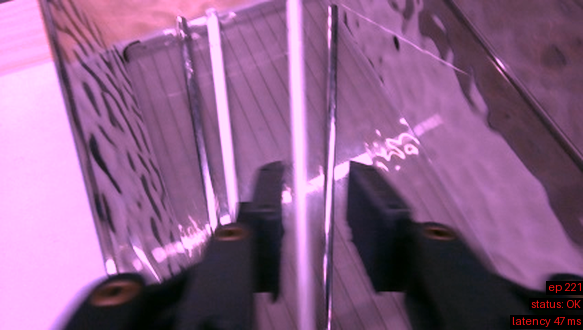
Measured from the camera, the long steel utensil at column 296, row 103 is 0.190 metres away.
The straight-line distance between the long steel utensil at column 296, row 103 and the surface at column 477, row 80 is 0.100 metres.
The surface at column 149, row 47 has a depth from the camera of 0.204 metres.
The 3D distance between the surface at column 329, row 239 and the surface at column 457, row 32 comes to 0.115 metres.
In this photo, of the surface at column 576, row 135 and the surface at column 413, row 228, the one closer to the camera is the surface at column 413, row 228.
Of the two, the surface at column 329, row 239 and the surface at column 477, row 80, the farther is the surface at column 329, row 239.
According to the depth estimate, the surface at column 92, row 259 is 0.158 metres from the camera.
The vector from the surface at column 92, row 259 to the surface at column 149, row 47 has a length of 0.139 metres.
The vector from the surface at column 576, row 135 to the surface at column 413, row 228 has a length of 0.135 metres.
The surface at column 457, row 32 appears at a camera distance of 0.125 metres.
